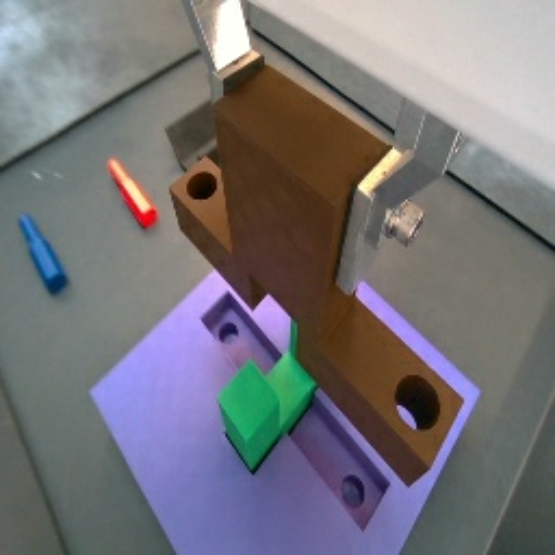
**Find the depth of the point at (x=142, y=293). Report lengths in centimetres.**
38.7 centimetres or so.

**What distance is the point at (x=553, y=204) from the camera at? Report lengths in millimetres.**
Maybe 404 millimetres.

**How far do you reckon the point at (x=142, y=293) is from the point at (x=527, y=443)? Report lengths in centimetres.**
Approximately 40.5 centimetres.

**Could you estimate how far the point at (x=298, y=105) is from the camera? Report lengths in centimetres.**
Roughly 14.0 centimetres from the viewpoint.

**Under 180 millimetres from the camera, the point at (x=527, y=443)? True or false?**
False.

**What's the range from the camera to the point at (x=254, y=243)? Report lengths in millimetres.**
It's about 172 millimetres away.

